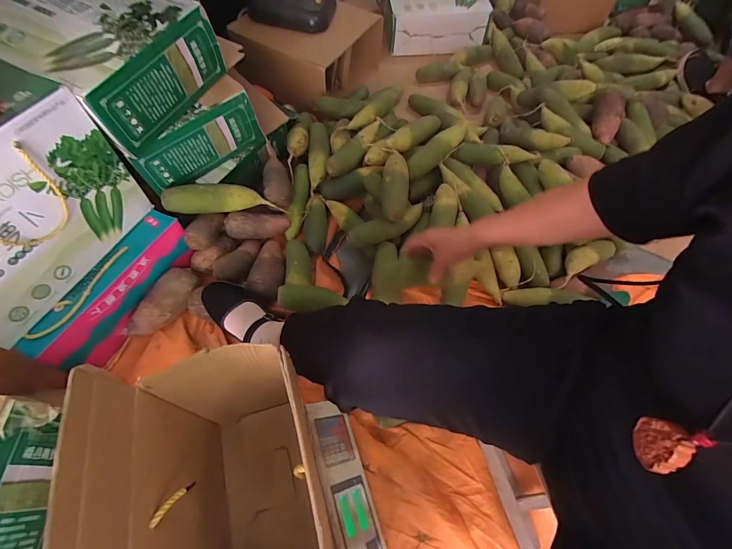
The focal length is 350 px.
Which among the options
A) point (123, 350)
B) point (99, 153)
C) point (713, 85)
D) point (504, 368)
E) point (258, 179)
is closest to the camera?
point (504, 368)

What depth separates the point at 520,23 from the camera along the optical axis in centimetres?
139.5

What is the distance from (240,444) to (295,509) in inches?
4.94

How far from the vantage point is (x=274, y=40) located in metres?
1.056

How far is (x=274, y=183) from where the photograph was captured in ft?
2.659

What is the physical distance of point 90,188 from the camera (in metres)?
0.608

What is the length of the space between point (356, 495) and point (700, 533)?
46.0 centimetres

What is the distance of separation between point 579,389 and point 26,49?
93.4cm

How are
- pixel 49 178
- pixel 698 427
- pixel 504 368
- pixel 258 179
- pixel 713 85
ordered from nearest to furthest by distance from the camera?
pixel 698 427 < pixel 504 368 < pixel 49 178 < pixel 258 179 < pixel 713 85

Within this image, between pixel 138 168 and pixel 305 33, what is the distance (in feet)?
2.310

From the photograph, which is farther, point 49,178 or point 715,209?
point 49,178

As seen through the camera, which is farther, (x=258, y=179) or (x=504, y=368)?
(x=258, y=179)

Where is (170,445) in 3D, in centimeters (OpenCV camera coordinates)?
(-21.5, 18.8, 38.4)

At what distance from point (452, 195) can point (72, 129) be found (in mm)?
745

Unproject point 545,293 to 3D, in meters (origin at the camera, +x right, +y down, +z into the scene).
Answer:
(0.403, 0.042, 0.781)

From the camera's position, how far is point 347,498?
22.33 inches

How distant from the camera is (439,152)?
888mm

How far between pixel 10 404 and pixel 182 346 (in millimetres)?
313

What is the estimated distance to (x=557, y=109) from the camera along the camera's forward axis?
3.307ft

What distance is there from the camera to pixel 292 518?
0.510m

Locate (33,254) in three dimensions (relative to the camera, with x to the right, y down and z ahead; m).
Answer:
(-0.536, -0.033, 0.562)

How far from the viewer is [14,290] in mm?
555

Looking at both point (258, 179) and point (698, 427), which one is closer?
point (698, 427)
